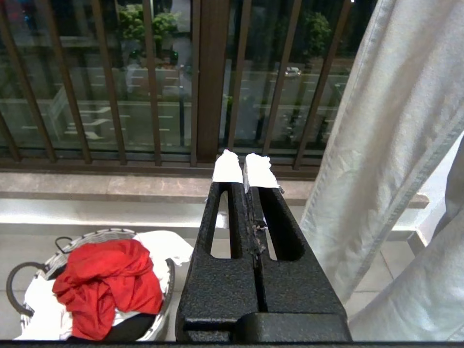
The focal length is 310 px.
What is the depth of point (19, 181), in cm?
114.6
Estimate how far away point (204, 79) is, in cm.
98.0
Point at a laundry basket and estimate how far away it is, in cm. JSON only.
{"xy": [44, 272], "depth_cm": 82.8}
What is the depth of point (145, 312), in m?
0.722
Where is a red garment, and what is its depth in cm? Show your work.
Position in the image: (107, 281)
Edge pixels: (64, 304), (152, 265)
Span in pixels = sqrt((152 - 64)**2 + (304 - 265)**2) = 96 px
Actual span ~ 21.6 cm
Distance from the camera = focal length * actual span / span in pixels = 310 * 21.6 / 96 = 69.8 cm
